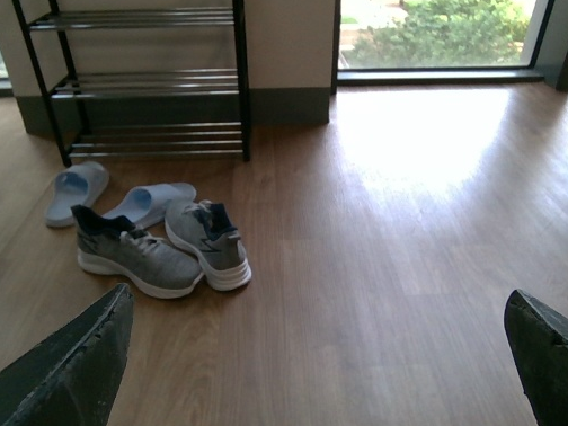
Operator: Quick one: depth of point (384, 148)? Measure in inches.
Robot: Looks like 51.8 in.
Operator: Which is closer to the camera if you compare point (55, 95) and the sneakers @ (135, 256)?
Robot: It's the sneakers @ (135, 256).
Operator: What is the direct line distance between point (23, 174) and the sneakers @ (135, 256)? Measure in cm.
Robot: ~60.9 cm
